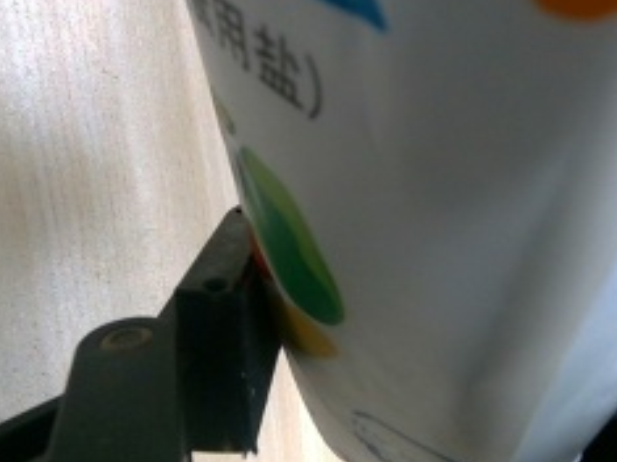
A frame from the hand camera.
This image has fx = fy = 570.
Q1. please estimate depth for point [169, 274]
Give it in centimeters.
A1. The camera is 18.1 cm from point [169, 274].

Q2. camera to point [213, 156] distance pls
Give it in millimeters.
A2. Looks like 191 mm.

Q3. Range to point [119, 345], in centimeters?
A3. The camera is 7.2 cm from point [119, 345].

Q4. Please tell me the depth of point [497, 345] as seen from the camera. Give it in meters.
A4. 0.060 m.

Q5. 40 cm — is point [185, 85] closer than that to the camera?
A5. yes

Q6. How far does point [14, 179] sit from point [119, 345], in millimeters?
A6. roughly 92 mm

